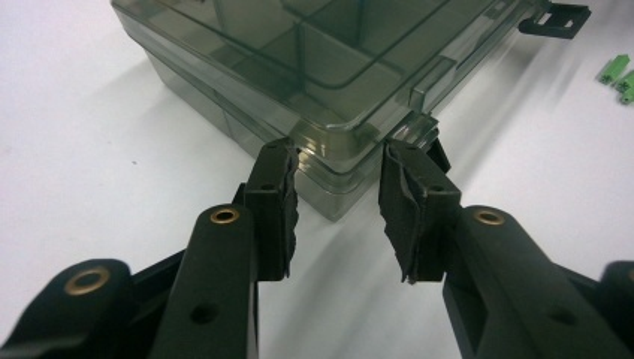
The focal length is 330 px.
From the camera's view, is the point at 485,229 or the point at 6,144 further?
the point at 6,144

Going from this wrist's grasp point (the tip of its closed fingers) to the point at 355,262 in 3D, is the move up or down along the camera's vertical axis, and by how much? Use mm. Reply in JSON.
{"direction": "down", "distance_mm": 31}

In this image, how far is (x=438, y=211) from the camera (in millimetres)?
76

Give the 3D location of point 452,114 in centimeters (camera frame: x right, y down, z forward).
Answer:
(7.1, -3.4, 17.1)

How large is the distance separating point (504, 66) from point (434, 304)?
14.9 cm

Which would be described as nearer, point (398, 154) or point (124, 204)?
point (398, 154)

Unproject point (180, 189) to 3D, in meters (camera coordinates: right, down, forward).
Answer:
(-0.062, 0.004, 0.145)

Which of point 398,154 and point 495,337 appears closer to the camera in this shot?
point 495,337

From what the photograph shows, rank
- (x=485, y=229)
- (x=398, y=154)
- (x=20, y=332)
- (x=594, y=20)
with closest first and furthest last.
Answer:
(x=20, y=332)
(x=485, y=229)
(x=398, y=154)
(x=594, y=20)

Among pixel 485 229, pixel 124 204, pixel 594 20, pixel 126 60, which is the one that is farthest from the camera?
pixel 594 20

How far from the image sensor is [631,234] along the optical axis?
0.138 metres

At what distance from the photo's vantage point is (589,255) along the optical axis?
0.437 ft

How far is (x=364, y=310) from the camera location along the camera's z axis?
0.397 ft

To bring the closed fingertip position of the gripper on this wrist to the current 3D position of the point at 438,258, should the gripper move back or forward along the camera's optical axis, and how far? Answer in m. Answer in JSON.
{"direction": "back", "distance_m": 0.030}

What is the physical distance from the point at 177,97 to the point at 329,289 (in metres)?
0.127

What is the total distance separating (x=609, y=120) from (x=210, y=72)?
0.202 metres

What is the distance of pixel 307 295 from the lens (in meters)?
0.123

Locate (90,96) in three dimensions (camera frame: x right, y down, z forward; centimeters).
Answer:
(-12.2, -4.5, 17.3)

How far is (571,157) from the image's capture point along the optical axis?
0.519 feet

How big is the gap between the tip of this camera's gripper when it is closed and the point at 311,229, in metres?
0.034

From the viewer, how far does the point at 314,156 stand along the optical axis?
0.100m

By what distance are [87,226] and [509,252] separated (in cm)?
15.3

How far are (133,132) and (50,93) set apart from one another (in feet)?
0.192

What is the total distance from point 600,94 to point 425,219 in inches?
7.02

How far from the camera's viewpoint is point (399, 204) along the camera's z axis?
0.295 ft

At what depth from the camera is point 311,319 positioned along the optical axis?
11.9cm

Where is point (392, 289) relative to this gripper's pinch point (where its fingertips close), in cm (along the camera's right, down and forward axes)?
(1.9, 4.0, 1.3)
